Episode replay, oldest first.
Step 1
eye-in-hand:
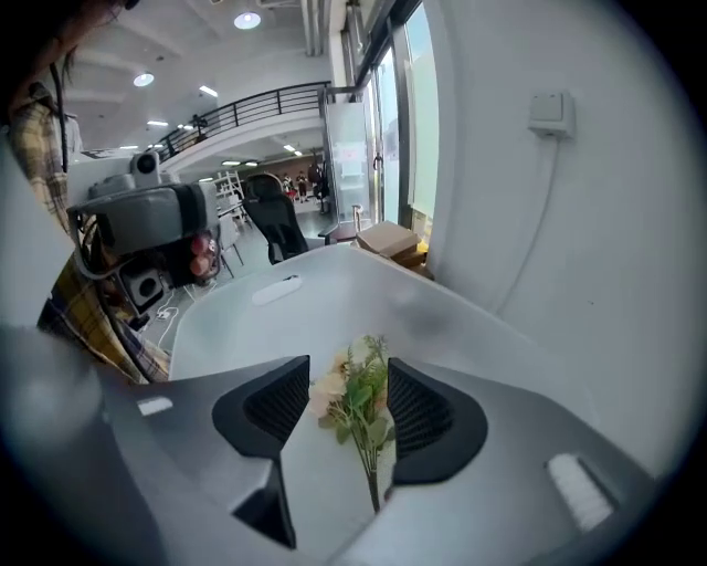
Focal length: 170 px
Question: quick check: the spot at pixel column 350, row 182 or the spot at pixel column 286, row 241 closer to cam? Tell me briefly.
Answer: Closer: the spot at pixel column 286, row 241

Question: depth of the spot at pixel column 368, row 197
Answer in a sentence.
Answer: The camera is 2.77 metres from the spot at pixel column 368, row 197.

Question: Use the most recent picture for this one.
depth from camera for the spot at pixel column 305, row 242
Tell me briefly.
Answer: Maybe 1.20 metres.

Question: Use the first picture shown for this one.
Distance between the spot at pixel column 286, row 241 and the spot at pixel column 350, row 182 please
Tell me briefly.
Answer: ~1.98 metres

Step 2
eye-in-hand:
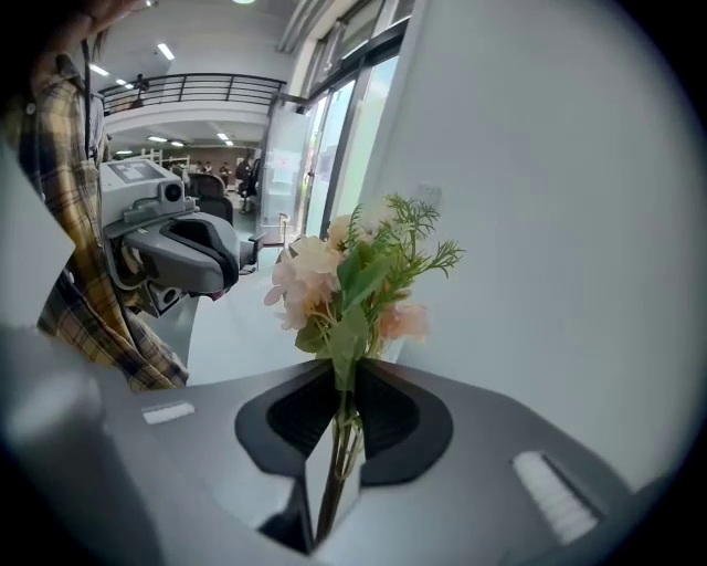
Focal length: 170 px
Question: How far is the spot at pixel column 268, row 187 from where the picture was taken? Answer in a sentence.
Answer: I'd say 2.47 metres.

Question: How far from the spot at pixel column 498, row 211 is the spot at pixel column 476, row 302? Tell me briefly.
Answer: Straight line: 0.26 metres.

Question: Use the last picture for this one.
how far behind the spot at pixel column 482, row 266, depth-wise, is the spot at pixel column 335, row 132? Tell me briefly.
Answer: Roughly 1.13 metres.

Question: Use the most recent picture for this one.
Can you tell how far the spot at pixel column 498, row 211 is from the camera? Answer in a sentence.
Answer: That's 0.35 metres.

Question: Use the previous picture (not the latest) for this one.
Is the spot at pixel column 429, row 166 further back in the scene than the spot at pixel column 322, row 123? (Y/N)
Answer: N

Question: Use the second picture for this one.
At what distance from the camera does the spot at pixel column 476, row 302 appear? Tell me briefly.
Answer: About 0.42 metres.

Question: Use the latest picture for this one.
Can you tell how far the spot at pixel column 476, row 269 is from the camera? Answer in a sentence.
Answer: The camera is 0.42 metres from the spot at pixel column 476, row 269.

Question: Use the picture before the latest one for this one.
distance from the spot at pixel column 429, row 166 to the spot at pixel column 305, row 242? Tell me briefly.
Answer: Around 1.07 metres.

